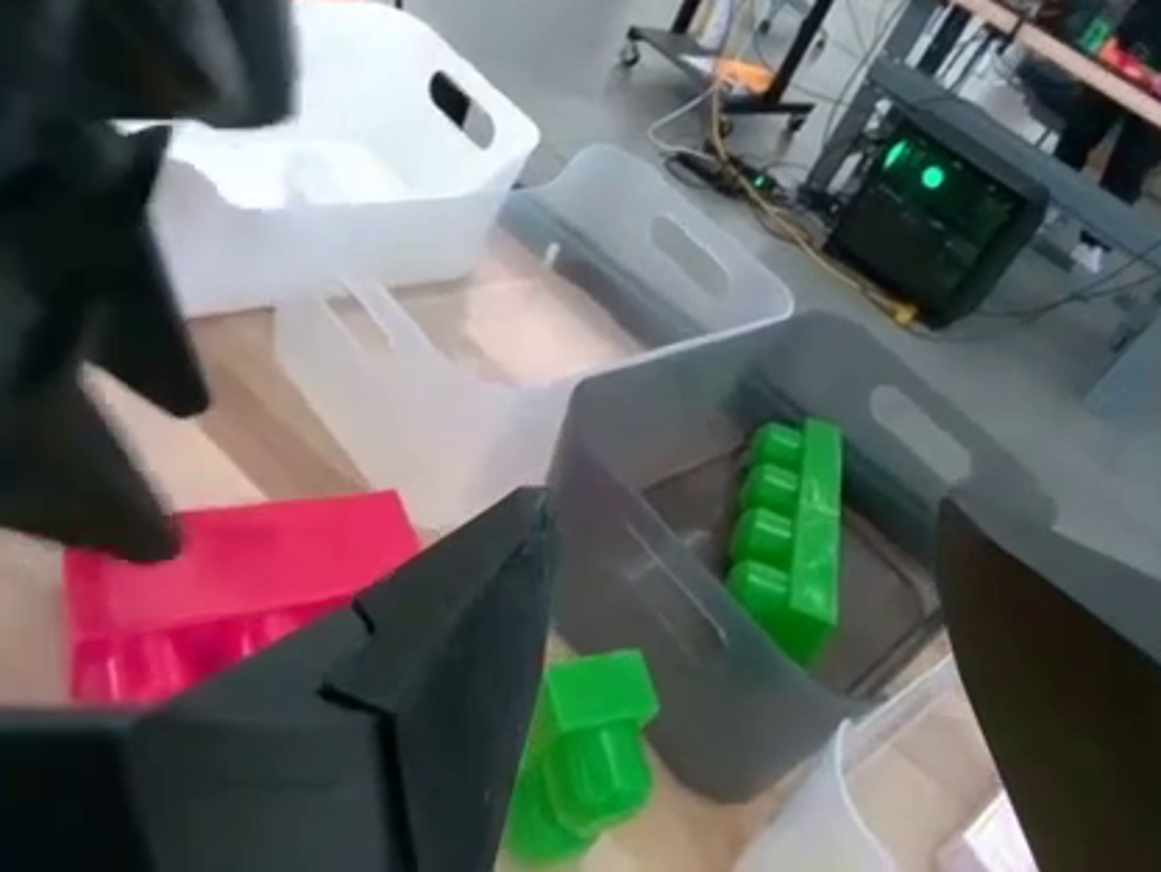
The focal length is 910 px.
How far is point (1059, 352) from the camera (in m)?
3.148
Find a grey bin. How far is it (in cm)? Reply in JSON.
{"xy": [666, 416], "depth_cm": 38.1}
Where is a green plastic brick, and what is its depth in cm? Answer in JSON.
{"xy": [783, 580], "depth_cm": 34.7}
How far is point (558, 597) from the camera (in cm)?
32.1
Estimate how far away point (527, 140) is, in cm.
44.1
